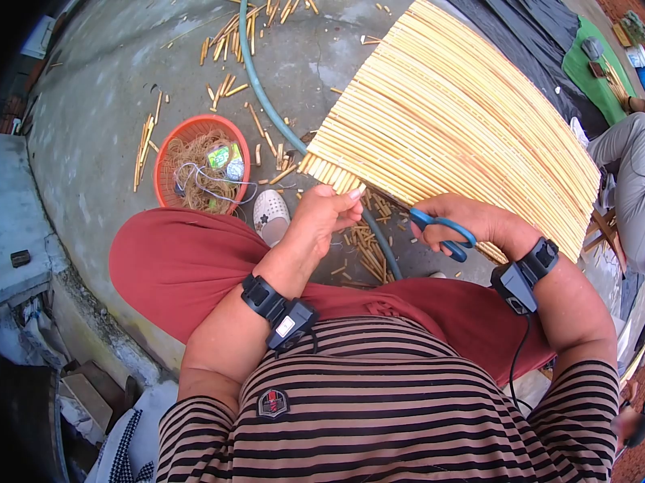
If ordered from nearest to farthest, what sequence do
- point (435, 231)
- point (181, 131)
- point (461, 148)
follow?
point (435, 231) < point (461, 148) < point (181, 131)

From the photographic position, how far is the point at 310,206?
0.298 m

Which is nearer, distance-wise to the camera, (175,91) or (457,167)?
(457,167)

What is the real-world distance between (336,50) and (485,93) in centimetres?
45.3

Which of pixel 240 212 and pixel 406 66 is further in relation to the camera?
pixel 240 212

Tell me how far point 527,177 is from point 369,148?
296 millimetres

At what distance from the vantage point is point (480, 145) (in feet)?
1.017

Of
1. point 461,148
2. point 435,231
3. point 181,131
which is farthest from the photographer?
point 181,131

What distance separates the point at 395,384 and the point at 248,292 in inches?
7.38

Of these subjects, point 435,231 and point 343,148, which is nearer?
point 435,231

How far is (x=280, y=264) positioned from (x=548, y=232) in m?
0.486

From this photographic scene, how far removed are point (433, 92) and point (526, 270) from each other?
286 millimetres

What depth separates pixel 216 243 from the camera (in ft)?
0.988

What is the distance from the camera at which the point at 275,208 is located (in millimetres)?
589

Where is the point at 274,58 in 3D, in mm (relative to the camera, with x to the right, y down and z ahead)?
(-154, -519, 558)

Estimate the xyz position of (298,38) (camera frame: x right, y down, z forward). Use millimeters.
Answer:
(-89, -591, 543)

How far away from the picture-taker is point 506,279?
0.208 m

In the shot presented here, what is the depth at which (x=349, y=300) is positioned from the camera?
33.2cm

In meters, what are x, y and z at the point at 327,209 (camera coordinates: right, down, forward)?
(0.006, -0.039, 0.297)

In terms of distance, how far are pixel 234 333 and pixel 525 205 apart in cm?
49.3

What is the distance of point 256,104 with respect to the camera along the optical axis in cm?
58.1

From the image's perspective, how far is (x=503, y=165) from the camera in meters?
0.315

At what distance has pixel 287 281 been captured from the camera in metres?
0.289
